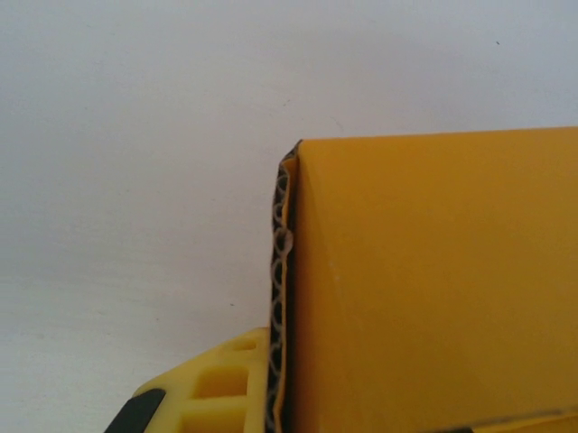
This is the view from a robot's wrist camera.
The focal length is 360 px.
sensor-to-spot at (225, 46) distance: 0.211 m.
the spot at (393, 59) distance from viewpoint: 0.241 m.
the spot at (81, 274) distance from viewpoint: 0.165 m.
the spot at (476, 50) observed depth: 0.264 m.
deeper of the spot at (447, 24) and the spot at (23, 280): The spot at (447, 24).
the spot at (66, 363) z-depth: 0.156 m.
